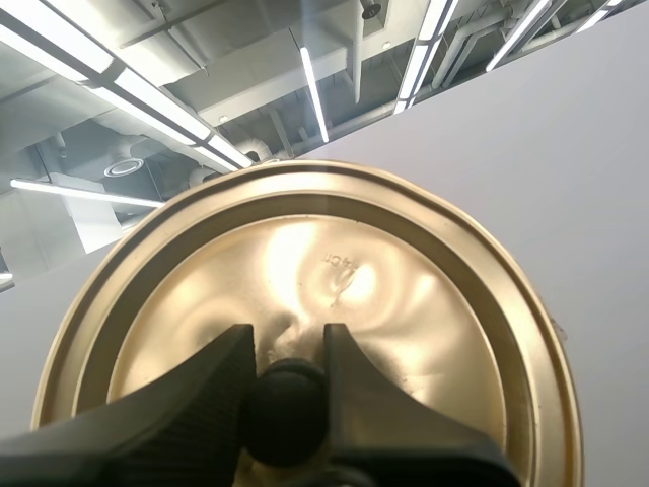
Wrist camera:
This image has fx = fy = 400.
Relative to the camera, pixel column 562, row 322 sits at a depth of 267 mm.
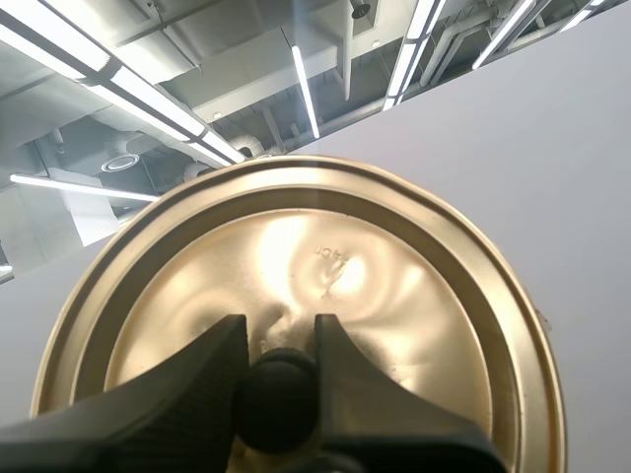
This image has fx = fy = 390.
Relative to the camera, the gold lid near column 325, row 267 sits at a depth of 141 mm.
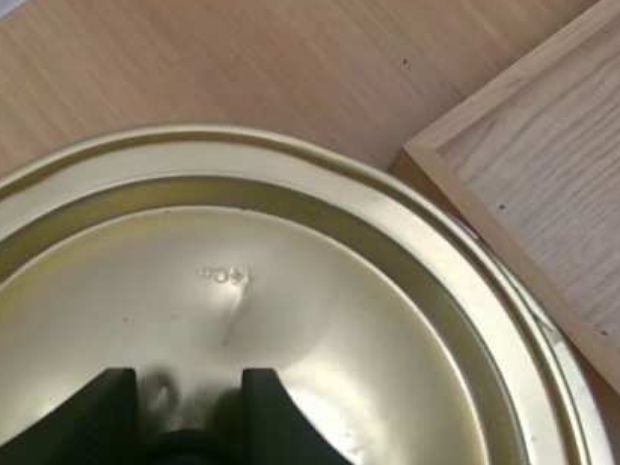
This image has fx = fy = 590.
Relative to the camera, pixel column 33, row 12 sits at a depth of 231 mm.
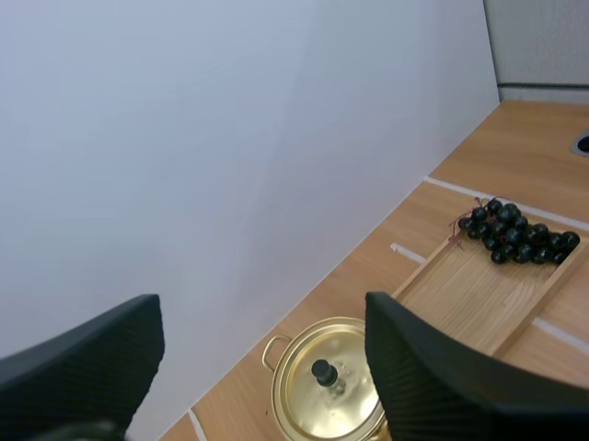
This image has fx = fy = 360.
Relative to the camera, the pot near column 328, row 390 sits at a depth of 437 mm.
